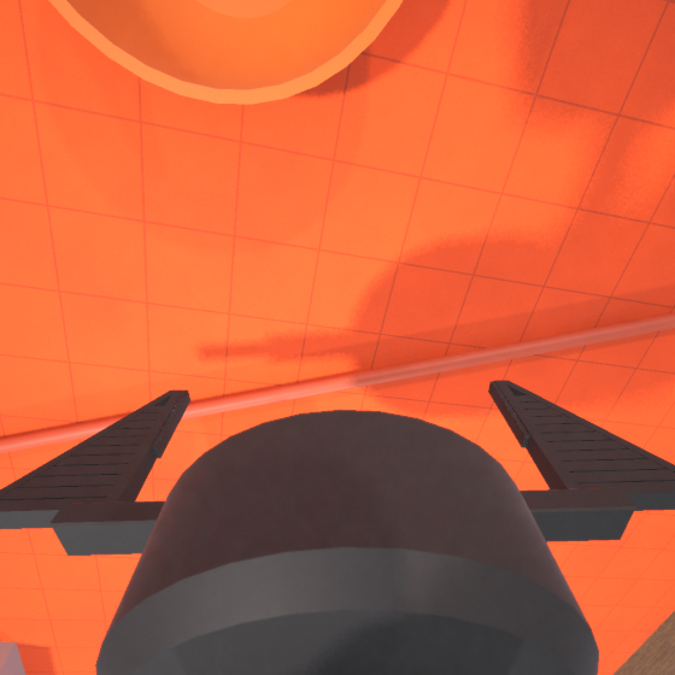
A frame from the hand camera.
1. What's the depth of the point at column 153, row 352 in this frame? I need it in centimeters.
It's 16.1 centimeters away.
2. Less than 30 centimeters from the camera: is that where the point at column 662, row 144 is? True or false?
True.
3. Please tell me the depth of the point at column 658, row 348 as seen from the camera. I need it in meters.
Somewhere near 0.179 meters.
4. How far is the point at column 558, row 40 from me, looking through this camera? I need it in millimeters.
Maybe 122 millimeters.
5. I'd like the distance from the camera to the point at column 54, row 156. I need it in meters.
Roughly 0.126 meters.
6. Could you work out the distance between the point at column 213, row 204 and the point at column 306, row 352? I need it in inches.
That's roughly 2.7 inches.
